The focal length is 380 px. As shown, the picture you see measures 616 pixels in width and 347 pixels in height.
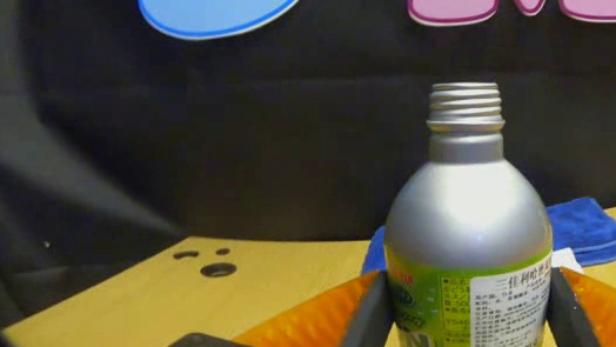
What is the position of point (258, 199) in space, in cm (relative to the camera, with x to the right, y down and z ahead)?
(-7.3, 4.3, 53.9)

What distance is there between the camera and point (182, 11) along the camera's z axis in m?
0.446

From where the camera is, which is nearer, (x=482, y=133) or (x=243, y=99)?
(x=482, y=133)

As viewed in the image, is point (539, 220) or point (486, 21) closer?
point (539, 220)

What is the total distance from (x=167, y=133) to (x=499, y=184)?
0.499 metres

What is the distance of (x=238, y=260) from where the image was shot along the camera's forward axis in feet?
1.823

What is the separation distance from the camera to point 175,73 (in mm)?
490

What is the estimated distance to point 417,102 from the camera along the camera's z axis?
44.6cm

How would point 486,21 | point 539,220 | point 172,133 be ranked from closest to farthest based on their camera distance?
point 539,220 < point 486,21 < point 172,133

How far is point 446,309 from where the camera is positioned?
0.113m

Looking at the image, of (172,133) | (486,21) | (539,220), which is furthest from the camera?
(172,133)

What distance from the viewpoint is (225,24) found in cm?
44.2

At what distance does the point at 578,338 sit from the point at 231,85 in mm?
473

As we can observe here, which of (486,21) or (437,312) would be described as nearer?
(437,312)

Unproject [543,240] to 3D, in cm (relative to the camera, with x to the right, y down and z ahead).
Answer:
(7.3, 2.8, 10.4)

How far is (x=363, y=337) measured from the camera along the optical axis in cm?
11.0

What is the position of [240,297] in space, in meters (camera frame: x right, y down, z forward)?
(-0.097, 0.172, 0.446)

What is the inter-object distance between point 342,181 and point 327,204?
0.045 m

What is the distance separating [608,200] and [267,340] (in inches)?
23.25

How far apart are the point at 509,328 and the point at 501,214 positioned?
50mm

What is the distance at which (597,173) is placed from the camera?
441 millimetres

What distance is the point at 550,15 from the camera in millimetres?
369

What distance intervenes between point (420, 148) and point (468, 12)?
210mm
